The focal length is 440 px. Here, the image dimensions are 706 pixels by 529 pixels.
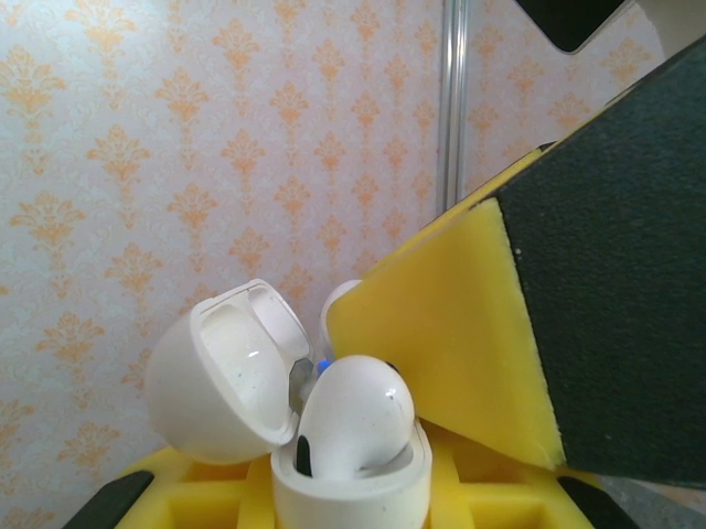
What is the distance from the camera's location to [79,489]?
0.469 metres

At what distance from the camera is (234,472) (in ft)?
0.211

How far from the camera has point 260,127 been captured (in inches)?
21.54

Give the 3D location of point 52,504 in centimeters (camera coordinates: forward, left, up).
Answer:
(45.3, 31.1, -25.2)

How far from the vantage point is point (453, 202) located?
0.803m

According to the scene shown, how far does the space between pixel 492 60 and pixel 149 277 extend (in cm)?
63.6

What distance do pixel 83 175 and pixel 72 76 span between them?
91 millimetres

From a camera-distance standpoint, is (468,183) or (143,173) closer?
(143,173)

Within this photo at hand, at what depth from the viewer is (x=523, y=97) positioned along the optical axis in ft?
2.295

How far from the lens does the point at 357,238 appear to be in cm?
69.9

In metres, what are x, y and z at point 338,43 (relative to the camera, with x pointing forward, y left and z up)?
(0.606, 0.013, 0.312)

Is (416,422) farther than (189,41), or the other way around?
(189,41)

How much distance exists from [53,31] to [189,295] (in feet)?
0.955

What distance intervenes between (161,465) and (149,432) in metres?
0.522

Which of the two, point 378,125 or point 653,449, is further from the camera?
point 378,125

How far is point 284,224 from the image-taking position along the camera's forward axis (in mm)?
597

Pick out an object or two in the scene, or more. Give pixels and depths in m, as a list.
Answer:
- white charging case [351,485]: 0.050 m

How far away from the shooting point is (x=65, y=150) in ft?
1.344
